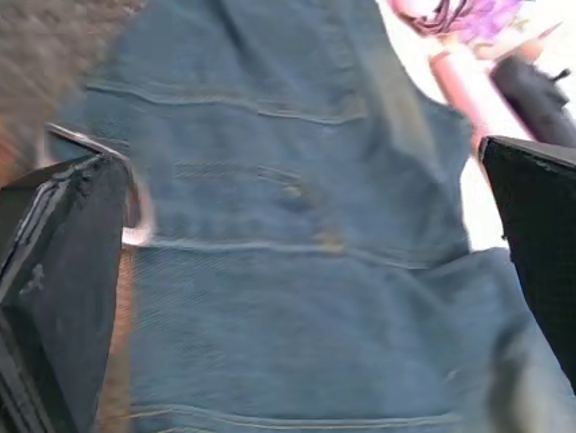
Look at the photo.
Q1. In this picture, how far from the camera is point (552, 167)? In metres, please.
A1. 0.082 metres.

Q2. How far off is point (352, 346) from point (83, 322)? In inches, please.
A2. 6.1 inches.

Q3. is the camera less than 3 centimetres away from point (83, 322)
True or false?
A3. False.

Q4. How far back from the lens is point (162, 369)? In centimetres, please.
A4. 16.1 centimetres.

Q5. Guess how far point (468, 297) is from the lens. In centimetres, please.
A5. 30.0 centimetres.

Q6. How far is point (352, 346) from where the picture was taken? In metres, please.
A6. 0.212 metres.

